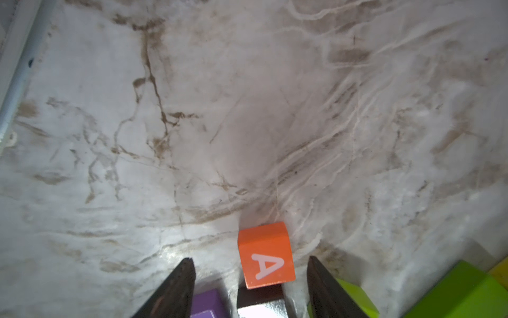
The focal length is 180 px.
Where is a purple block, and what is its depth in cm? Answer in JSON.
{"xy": [207, 304], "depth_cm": 11.5}
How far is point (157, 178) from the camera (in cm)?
11.3
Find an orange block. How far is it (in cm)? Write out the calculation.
Location: (263, 242)
Endpoints: (240, 260), (291, 250)
Size in pixels = √((291 − 240)² + (260 − 250)²) = 52 px
Physical size ≈ 3.0 cm
Depth = focal length × physical size ÷ size in pixels = 180 × 3.0 ÷ 52 = 10.4 cm
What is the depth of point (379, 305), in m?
0.12
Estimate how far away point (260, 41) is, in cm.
10.2
